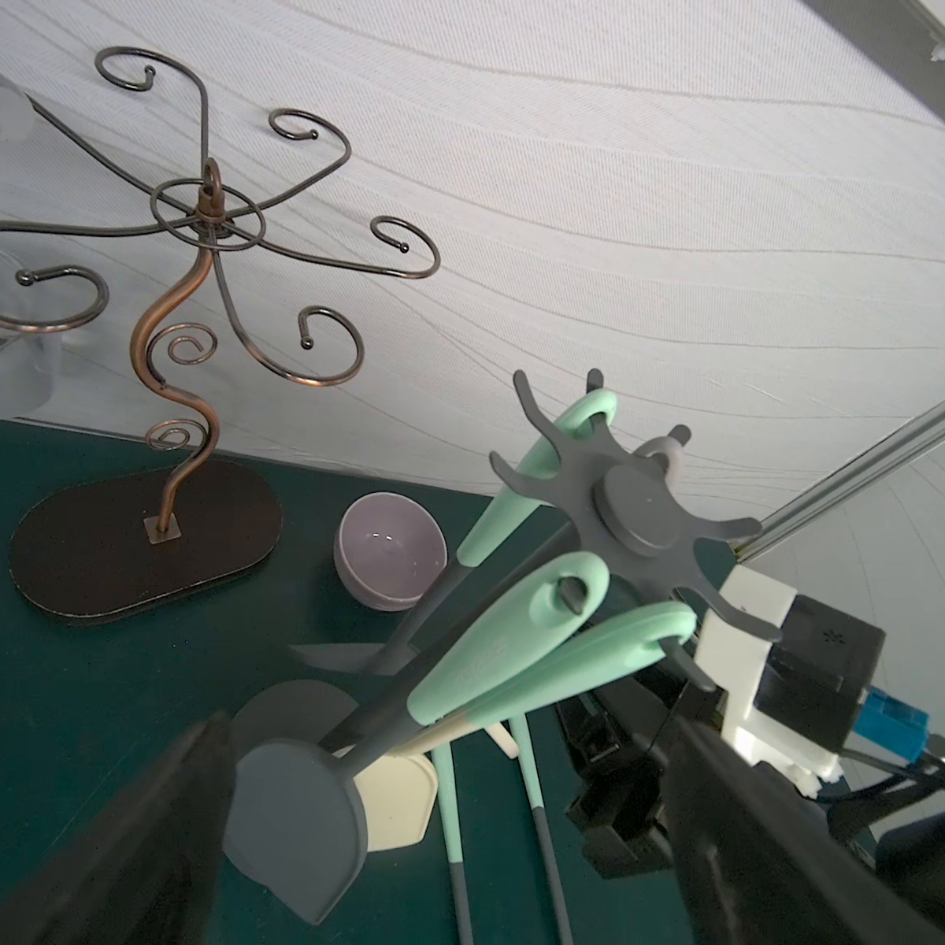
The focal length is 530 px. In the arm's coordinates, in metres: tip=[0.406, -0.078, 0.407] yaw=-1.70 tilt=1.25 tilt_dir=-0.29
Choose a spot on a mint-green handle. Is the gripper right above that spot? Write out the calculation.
Mint-green handle: at (528, 621)
Going straight down, the gripper lands at: (200, 922)
Error right in the image ≈ 0.048 m
Error up in the image ≈ 0.054 m
Image right, in the arm's axes = (cos(yaw), sin(yaw)) = (cos(-1.70), sin(-1.70)) = (-0.129, -0.992)
Image up, in the arm's axes = (-sin(yaw), cos(yaw)) = (0.992, -0.129)
Move = error right × image right + error up × image up = 0.048 × (-0.129, -0.992) + 0.054 × (0.992, -0.129) = (0.047, -0.055) m
Goal = tip + move = (0.406, -0.078) + (0.047, -0.055) = (0.453, -0.133) m
Length of the move = √(0.047² + (-0.055)²) = 0.072 m
Lined up (within 0.02 m)? 0.072 ≥ 0.02, so no
